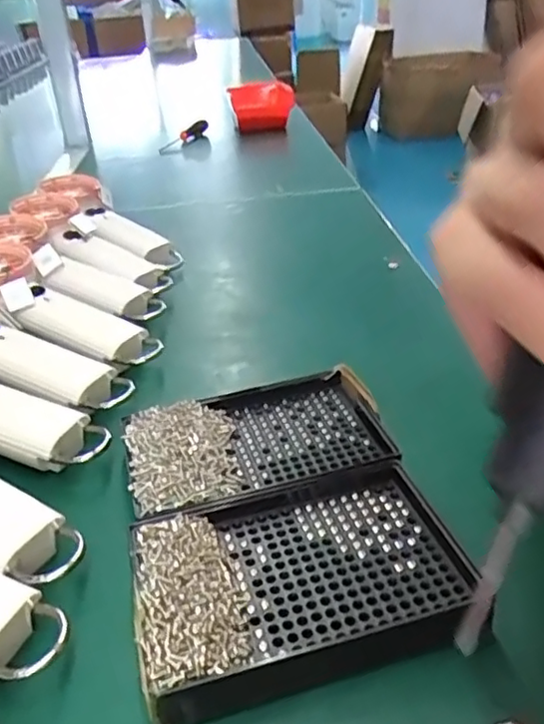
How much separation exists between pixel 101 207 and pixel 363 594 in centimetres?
51.4

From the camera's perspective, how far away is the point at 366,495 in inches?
12.12

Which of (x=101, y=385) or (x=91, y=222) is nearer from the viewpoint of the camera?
(x=101, y=385)

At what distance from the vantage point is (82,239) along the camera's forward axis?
57.6 cm

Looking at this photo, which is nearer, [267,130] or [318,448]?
[318,448]

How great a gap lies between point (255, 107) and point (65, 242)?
2.308ft

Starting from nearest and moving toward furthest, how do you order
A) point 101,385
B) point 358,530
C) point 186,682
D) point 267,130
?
point 186,682, point 358,530, point 101,385, point 267,130

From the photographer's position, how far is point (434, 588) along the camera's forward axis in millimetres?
259

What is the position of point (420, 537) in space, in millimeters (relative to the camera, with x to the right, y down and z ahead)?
(66, 78, 283)

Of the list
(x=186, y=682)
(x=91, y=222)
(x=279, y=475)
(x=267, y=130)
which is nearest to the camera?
(x=186, y=682)

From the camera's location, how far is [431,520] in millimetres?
292

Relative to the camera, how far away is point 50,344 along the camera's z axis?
17.07 inches

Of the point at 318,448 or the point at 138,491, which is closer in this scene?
the point at 138,491

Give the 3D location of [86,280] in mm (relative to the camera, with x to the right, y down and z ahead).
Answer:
(-150, -65, 512)

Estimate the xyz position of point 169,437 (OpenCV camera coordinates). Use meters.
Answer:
(-0.054, 0.040, 0.333)

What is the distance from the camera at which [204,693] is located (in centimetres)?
22.0

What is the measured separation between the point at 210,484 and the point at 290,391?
9.4 cm

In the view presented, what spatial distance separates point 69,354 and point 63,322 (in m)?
0.049

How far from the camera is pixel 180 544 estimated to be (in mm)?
272

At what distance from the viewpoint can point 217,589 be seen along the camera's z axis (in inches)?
10.09

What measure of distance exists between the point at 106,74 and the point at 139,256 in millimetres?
2171

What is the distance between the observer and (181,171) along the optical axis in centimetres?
110.0

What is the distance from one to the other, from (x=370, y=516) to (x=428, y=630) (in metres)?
0.065
